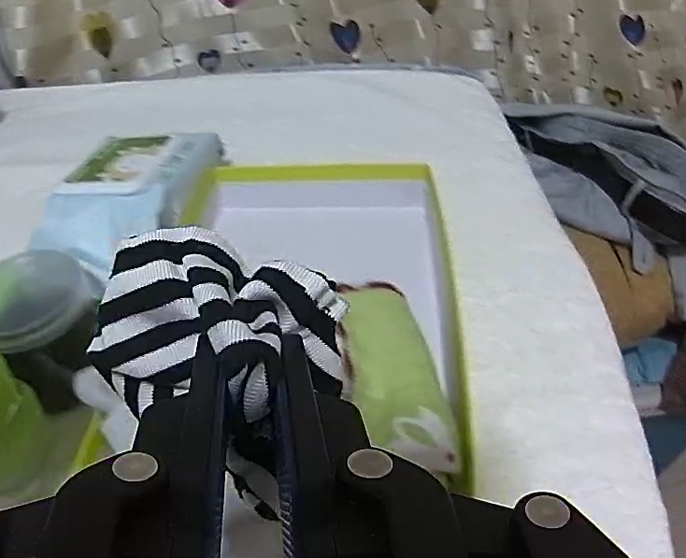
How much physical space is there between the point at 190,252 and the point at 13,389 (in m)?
0.153

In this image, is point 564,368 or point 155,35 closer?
point 564,368

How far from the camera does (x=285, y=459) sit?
0.094 m

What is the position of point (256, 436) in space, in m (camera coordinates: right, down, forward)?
(-0.017, 0.032, 0.114)

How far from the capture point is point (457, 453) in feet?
0.691

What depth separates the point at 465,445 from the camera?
0.722 ft

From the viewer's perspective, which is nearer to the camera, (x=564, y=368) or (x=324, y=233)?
(x=564, y=368)

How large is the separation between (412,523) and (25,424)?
0.214 m

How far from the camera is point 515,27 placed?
0.772 meters

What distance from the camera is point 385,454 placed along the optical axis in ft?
0.286

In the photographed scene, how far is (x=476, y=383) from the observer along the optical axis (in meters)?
0.282

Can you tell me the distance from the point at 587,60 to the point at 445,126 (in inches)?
19.32

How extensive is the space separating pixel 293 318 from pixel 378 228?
25.7 cm

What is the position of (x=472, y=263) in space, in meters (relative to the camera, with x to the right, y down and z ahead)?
(0.081, -0.009, 0.356)

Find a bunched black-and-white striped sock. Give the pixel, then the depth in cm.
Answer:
(218, 320), 11.5 cm

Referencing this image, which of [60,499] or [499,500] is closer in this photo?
[60,499]

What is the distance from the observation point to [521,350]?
295 millimetres

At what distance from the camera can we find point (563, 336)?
0.986ft
